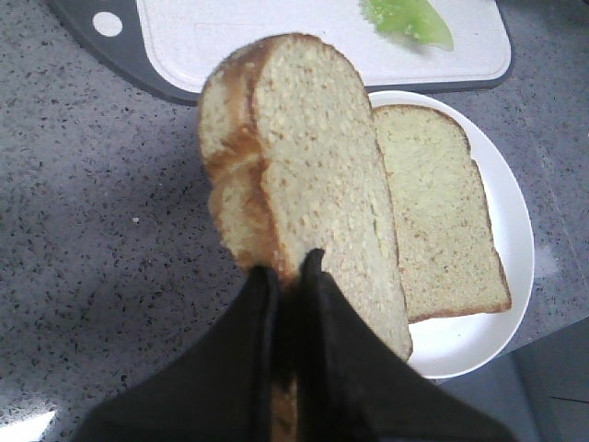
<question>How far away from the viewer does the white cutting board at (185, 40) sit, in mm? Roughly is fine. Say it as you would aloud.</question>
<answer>Two hundred seventy-two millimetres.</answer>
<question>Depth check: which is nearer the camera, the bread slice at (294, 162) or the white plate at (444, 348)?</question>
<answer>The bread slice.</answer>
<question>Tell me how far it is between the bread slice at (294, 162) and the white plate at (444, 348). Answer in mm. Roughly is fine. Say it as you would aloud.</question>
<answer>Two hundred ten millimetres.</answer>
